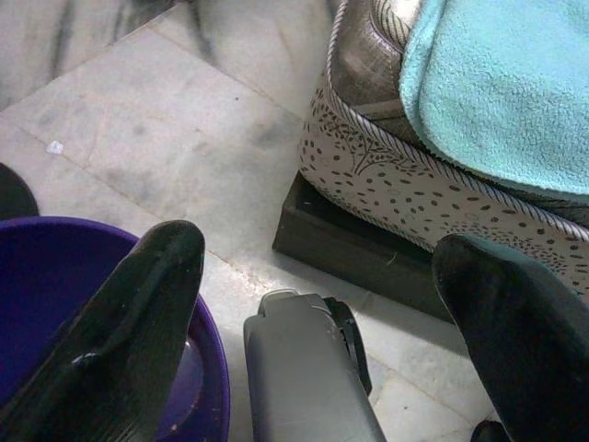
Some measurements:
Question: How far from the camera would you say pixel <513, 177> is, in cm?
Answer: 23.0 centimeters

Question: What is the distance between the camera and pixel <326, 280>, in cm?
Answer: 60.4 centimeters

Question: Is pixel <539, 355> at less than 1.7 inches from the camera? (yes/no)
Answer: no

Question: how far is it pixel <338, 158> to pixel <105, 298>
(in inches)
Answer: 10.8 inches

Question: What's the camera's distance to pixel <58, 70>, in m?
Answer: 0.678 meters

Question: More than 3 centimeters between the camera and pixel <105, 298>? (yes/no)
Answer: yes

